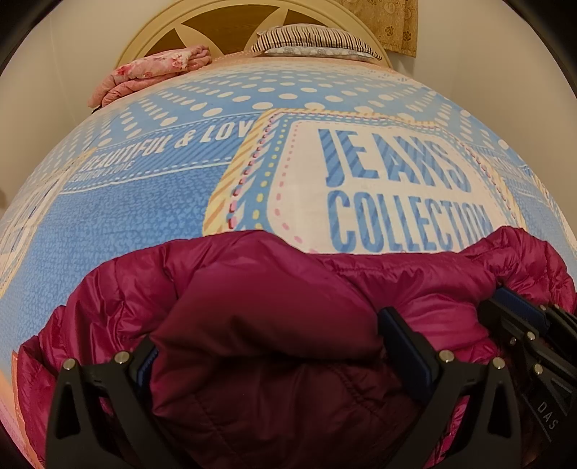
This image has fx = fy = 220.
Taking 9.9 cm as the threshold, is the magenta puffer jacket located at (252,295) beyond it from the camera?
no
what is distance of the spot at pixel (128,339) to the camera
8.4 cm
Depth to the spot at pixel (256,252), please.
9.1 cm
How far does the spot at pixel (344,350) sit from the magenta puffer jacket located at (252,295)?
4.3 cm
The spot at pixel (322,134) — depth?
20.5 cm
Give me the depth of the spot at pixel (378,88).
34.9 cm
